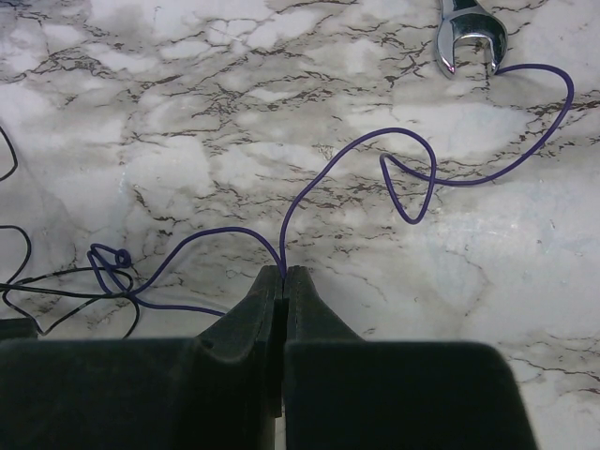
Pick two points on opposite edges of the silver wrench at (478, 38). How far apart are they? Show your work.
True size ≈ 2.8 cm
Edge pixels: (437, 38), (506, 38)
Apparent size = 506 − 437 = 69 px
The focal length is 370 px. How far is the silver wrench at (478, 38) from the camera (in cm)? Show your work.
Depth = focal length × true size / apparent size = 370 × 2.8 / 69 = 15.0 cm
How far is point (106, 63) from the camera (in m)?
0.181
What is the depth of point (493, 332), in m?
0.152
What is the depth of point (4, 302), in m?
0.180
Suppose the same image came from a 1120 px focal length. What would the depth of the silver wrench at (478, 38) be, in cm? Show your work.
Depth = focal length × true size / apparent size = 1120 × 2.8 / 69 = 45.4 cm
